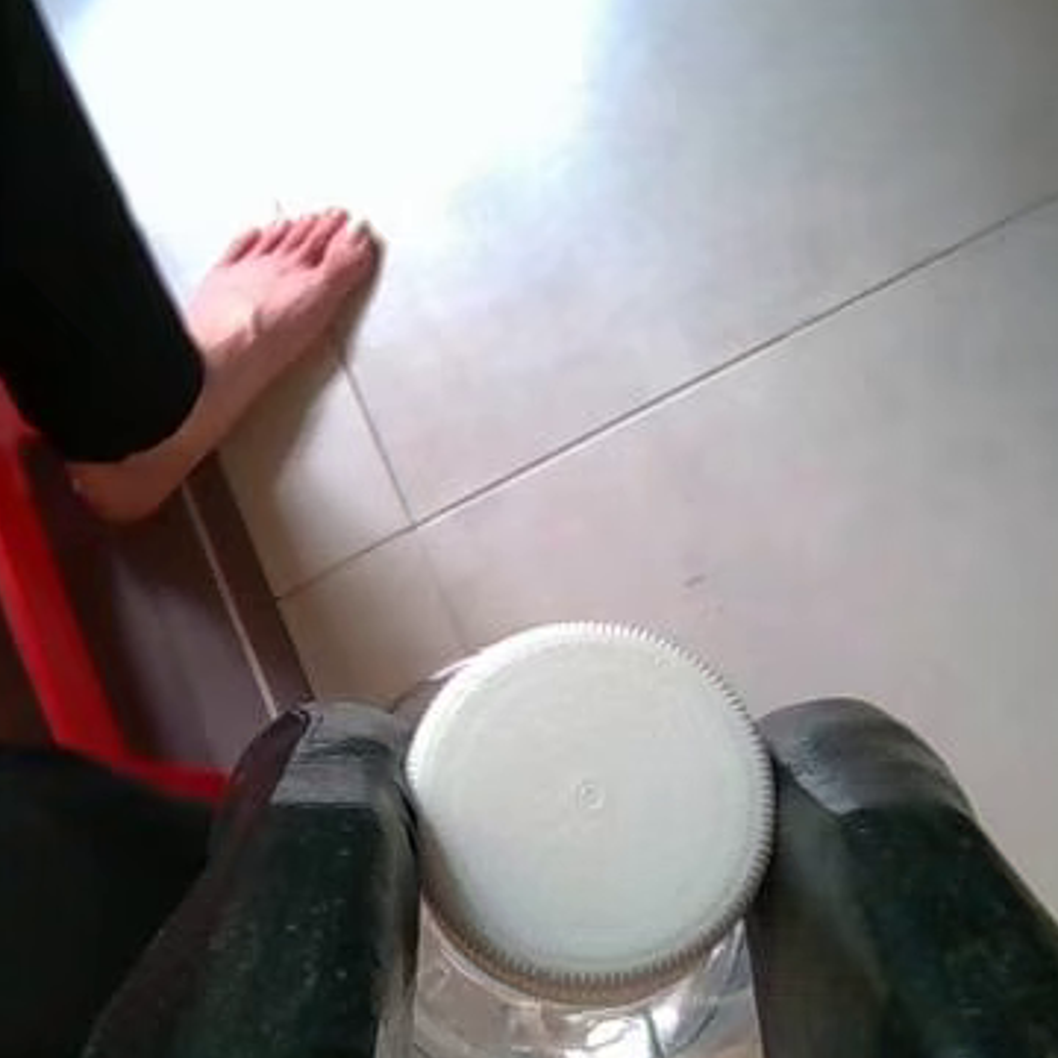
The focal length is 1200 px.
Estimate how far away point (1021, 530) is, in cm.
63.4
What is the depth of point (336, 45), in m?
0.763
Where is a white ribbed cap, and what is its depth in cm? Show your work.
Position in the image: (589, 765)
Edges: (583, 623), (600, 993)
Size in the image = √((600 − 583)² + (993 − 623)²) = 370 px
Physical size ≈ 2.7 cm
Distance = focal length × physical size / size in the image = 1200 × 2.7 / 370 = 8.8 cm
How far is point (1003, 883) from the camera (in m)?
0.068
